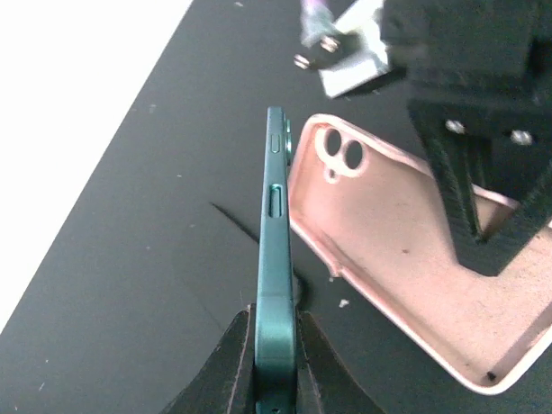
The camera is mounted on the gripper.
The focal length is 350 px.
Prompt: Is the point at (194, 116) farther from the camera than the point at (442, 190), or is it the other way around?
Response: The point at (194, 116) is more distant.

Prompt: Is the point at (214, 315) farther from the camera than the point at (11, 263), or is it the other way around?
Response: The point at (11, 263) is more distant.

Prompt: Is the point at (446, 68) farther from the camera than the point at (207, 64), or is it the other way around?
Response: The point at (207, 64) is more distant.

Prompt: Estimate the camera's range to the point at (226, 36). No need to be exact.
Response: Maybe 416 mm.

Prompt: How distant is the point at (442, 190) from the point at (226, 36)? No need to be exact.
Response: I get 360 mm.

